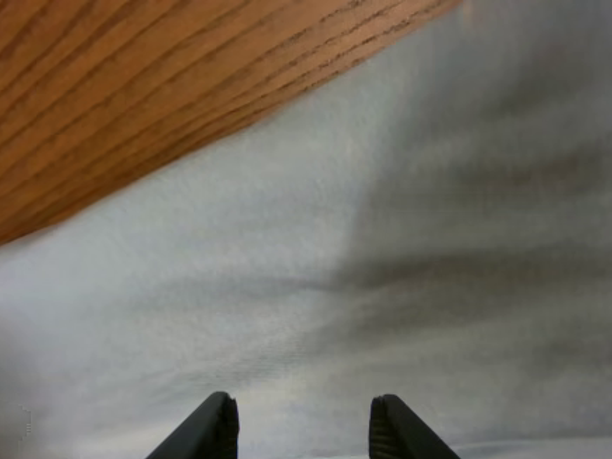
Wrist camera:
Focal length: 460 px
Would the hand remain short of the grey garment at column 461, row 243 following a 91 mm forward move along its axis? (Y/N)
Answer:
N
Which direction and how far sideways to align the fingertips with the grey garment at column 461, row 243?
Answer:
right 0.051 m
